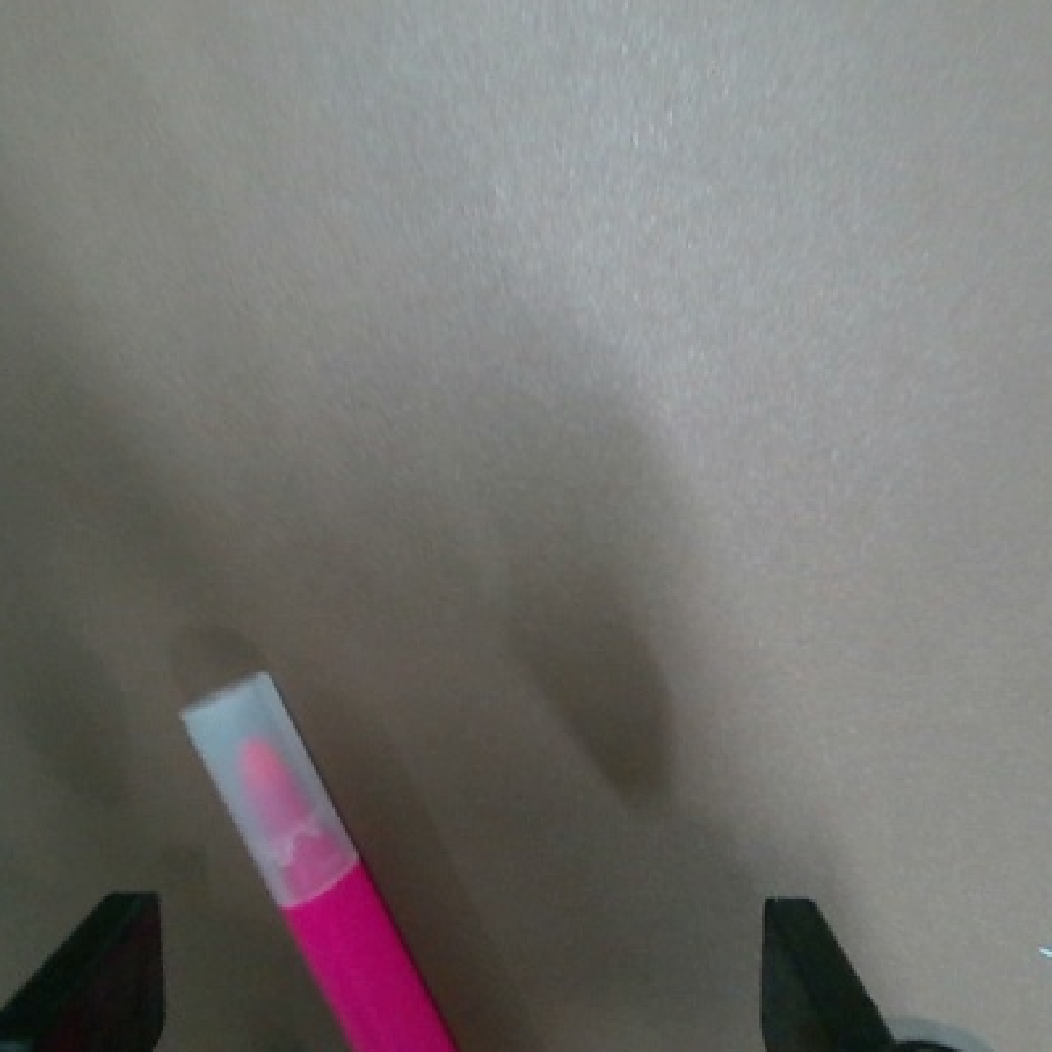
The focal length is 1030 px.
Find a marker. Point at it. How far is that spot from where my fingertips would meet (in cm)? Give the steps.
Where the fingertips would meet: pixel (466, 919), depth ≈ 16.4 cm
Marker: pixel (362, 947), depth ≈ 17.1 cm
Forward = object depth − fingertip depth = 17.1 − 16.4 = 0.7 cm
Right of the fingertips ≈ -1.8 cm
Down from the fingertips ≈ 0.8 cm
Distance = √(forward² + right² + down²) = √(0.7² + (-1.8)² + 0.8²) = 2.1 cm
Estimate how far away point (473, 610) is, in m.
0.169
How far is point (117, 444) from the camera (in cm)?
16.7
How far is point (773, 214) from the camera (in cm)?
16.0
